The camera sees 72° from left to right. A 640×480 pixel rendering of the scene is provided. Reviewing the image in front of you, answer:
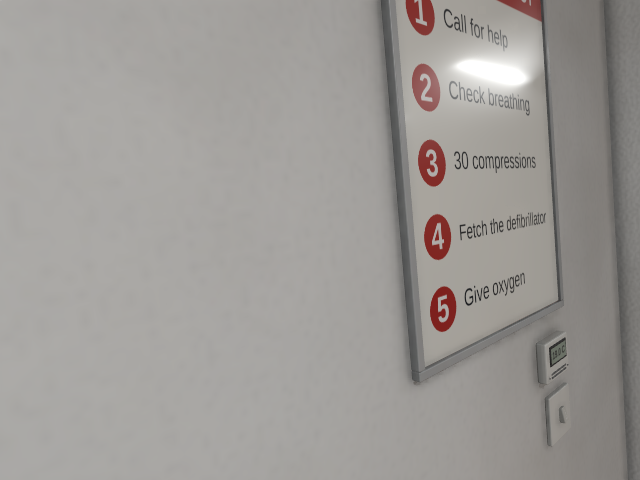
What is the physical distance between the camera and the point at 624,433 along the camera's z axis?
3.417 ft

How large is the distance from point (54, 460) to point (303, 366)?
205 mm

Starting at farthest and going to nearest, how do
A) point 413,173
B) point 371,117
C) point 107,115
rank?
point 413,173 → point 371,117 → point 107,115

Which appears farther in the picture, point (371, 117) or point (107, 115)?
point (371, 117)

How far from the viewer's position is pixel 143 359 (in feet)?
1.05

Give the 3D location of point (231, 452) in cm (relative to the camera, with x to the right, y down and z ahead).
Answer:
(-7.3, 17.6, 36.5)

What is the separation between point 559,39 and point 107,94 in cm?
82.9

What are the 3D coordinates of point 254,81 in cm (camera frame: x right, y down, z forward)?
(-5.7, -13.8, 38.4)

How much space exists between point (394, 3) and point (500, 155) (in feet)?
0.92

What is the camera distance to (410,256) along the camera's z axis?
1.647 feet

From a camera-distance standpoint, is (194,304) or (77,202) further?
(194,304)

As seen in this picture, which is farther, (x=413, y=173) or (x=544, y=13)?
(x=544, y=13)

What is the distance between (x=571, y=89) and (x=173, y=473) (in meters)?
0.92

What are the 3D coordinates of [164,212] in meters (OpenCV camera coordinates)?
(-0.117, -0.021, 0.331)

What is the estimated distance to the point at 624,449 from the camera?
1.04 metres

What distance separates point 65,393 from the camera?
0.29 m

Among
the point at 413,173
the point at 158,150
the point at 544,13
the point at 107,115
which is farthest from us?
the point at 544,13

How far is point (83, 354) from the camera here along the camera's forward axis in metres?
0.29

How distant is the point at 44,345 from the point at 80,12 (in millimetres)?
220

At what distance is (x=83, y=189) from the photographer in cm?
29.6

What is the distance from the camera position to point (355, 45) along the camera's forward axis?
467 millimetres

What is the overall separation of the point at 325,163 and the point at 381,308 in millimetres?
172

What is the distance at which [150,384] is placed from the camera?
323 millimetres
